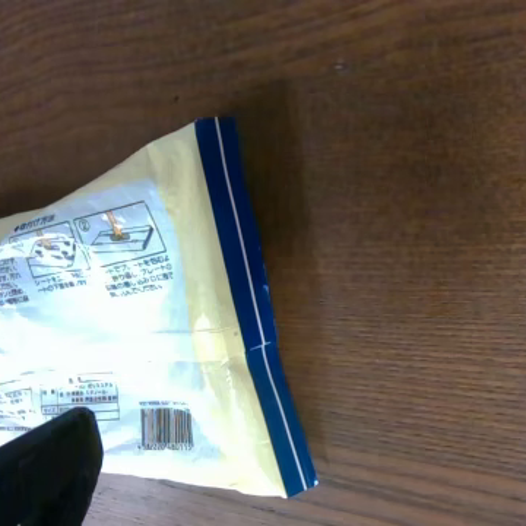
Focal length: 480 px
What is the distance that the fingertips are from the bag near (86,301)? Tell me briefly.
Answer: The gap is 12.8 cm.
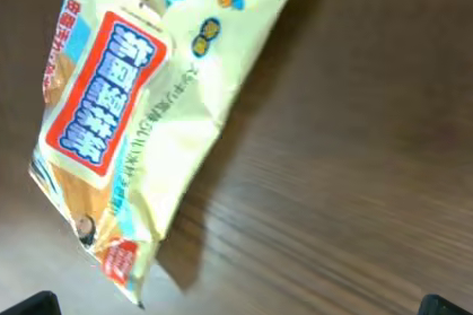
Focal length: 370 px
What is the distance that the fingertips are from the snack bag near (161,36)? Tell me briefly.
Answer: The gap is 15.0 cm.
